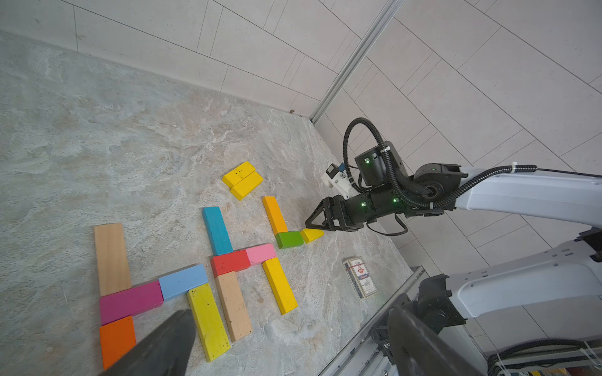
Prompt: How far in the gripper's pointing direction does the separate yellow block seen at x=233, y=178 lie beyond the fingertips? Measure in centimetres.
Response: ~36.1 cm

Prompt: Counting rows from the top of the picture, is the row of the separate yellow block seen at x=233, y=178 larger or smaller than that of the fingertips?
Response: smaller

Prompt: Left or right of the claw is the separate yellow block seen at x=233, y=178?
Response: left

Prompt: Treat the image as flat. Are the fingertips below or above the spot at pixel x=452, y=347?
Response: above

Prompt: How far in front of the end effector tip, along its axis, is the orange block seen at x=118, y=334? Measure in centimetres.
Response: ~7.9 cm

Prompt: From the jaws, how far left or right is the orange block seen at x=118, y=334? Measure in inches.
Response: left by 7.5 in

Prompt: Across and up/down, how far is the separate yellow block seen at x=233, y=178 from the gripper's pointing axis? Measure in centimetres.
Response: left by 12.9 cm, then down by 8.3 cm

